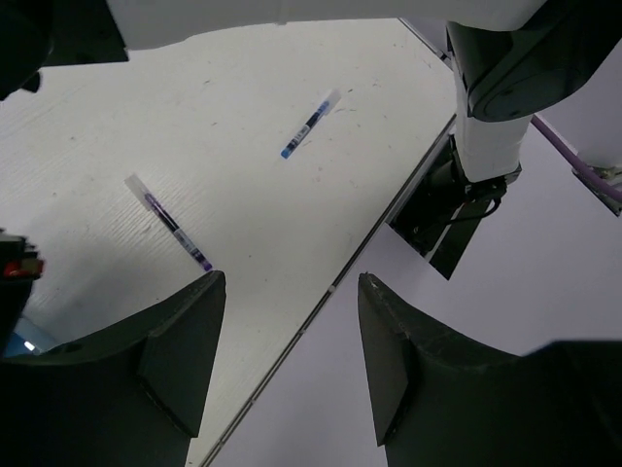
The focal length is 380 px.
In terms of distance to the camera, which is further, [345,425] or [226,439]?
[345,425]

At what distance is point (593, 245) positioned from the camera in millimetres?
662

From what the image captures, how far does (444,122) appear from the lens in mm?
622

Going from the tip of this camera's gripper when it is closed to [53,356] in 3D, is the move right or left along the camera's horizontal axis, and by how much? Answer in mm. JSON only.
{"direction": "left", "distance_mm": 40}

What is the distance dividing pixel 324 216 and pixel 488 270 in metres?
0.271

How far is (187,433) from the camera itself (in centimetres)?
10.4

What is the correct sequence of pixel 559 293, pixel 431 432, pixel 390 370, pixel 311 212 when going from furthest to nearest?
pixel 559 293 → pixel 311 212 → pixel 390 370 → pixel 431 432

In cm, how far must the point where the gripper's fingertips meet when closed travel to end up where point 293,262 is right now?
33.0

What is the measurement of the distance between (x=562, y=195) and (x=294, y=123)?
0.497m

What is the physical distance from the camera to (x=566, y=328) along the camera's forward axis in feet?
1.953

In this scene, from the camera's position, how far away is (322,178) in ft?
1.711

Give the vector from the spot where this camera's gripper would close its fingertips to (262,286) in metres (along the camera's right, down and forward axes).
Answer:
(-0.044, 0.042, 0.309)

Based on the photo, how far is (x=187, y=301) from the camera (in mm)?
109

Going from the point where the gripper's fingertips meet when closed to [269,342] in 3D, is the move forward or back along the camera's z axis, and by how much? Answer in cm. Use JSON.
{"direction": "forward", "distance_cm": 29.5}

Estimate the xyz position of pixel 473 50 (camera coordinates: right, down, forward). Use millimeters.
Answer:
(97, -106, 215)

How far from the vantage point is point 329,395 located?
449mm

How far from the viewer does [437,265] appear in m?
0.547

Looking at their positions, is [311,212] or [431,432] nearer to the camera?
[431,432]

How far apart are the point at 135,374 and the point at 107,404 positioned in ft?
0.034

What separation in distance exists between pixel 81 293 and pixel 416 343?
1.340 feet

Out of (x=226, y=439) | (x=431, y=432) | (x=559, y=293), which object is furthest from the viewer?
(x=559, y=293)

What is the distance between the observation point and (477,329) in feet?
1.773

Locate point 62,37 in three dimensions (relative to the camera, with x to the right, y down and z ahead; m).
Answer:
(-0.086, -0.071, 0.135)

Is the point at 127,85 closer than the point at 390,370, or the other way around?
the point at 390,370

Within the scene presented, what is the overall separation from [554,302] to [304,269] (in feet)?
1.379

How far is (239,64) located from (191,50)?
65 millimetres

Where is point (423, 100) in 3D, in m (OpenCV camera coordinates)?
(0.195, -0.222, 0.619)
